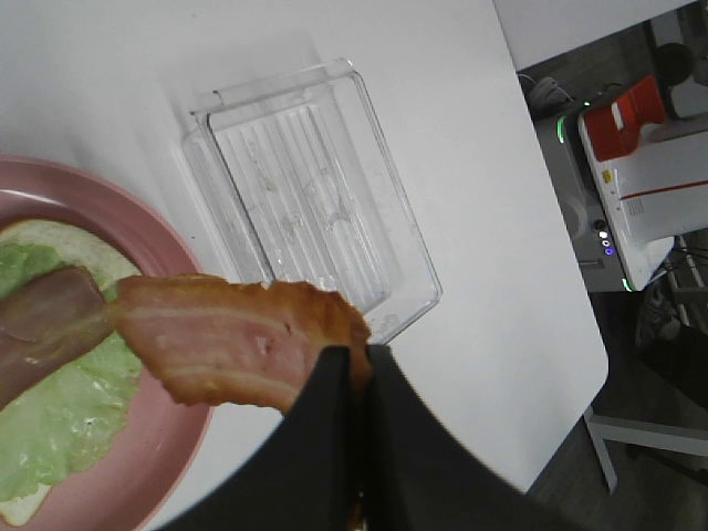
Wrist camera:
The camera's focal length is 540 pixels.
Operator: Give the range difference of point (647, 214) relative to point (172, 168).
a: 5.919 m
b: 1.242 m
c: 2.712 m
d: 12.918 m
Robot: b
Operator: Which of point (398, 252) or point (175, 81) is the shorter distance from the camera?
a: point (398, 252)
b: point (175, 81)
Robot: b
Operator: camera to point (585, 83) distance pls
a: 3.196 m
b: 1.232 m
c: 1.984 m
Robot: c
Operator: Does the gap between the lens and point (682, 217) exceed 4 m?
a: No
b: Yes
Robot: a
